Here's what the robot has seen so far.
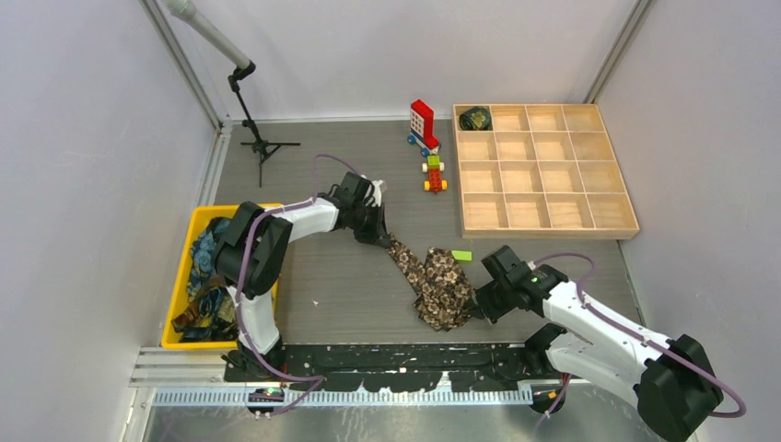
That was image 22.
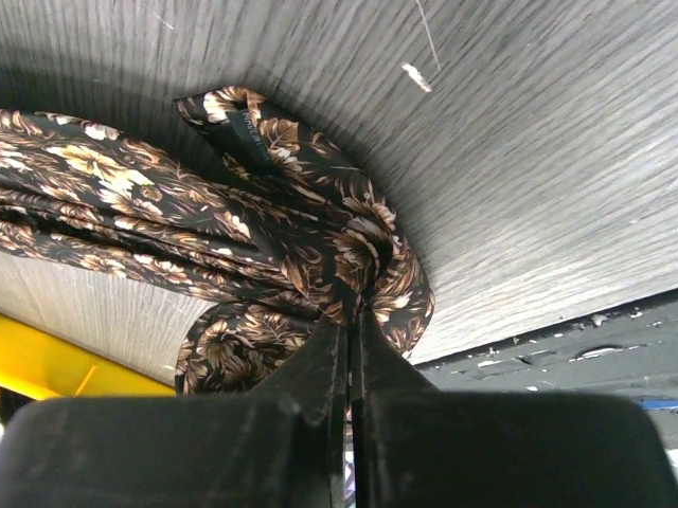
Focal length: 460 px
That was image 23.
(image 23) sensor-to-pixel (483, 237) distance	13.5cm
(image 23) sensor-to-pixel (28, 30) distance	12.8cm
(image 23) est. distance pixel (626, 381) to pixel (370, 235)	12.5cm
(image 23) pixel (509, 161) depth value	10.9cm
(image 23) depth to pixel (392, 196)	13.4cm
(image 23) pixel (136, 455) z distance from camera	3.2cm
